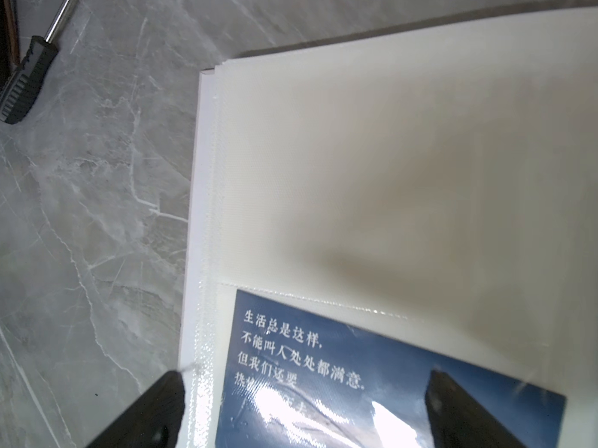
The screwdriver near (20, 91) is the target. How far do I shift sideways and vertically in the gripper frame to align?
left 23.1 centimeters / up 7.3 centimeters

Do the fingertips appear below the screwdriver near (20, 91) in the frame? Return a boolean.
true

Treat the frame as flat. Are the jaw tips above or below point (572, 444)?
above

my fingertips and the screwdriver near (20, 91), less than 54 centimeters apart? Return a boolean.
true

